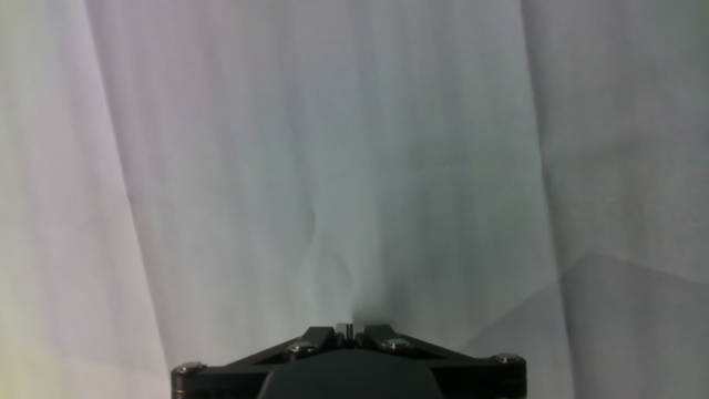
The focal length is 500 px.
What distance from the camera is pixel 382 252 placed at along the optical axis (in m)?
0.258

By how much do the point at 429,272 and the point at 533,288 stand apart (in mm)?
52

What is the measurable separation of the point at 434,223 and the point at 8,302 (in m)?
0.246

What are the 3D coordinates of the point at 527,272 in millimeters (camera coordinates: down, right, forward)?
(39, 85, 251)

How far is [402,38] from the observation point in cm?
24.6

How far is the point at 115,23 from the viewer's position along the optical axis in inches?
10.32

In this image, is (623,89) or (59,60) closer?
(623,89)

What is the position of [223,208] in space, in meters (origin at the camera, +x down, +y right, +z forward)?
(0.007, -0.072, 0.266)

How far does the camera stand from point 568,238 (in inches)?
9.71

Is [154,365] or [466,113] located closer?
[466,113]

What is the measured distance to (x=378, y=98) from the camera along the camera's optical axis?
0.821 ft

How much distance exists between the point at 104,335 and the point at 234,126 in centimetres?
14.0

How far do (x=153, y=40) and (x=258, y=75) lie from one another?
0.193 ft

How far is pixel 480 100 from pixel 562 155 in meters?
0.048

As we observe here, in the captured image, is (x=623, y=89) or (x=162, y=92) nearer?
(x=623, y=89)

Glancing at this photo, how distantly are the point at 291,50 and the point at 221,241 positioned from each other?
0.107 meters

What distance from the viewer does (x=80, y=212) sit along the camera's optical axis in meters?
0.276

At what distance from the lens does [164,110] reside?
10.40 inches

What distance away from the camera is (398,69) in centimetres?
24.8

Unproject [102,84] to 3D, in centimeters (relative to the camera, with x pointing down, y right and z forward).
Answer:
(-5.8, -13.5, 26.6)

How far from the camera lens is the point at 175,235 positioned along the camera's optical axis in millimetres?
271
